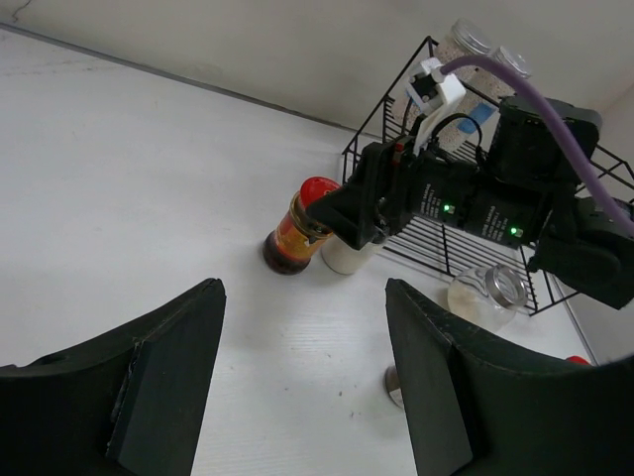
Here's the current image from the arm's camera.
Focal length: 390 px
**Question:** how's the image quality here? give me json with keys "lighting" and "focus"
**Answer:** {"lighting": "fairly even indoor light", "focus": "mostly sharp"}

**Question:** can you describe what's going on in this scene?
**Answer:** a black robot arm is reaching over a white surface toward a container with a red lid. behind it there's a black wire rack with clear containers on it, and a few more items sit on the surface nearby. two dark gripper fingers poke in from the bottom of the view.

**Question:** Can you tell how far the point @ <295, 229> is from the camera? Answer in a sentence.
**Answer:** Measured from the camera, the point @ <295, 229> is 439 mm away.

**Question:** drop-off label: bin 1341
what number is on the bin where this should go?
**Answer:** bin 1341

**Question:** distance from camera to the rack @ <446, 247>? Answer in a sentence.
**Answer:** Relative to the camera, the rack @ <446, 247> sits at a depth of 700 mm.

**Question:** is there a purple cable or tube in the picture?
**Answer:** yes, a purple one curves across the upper right.

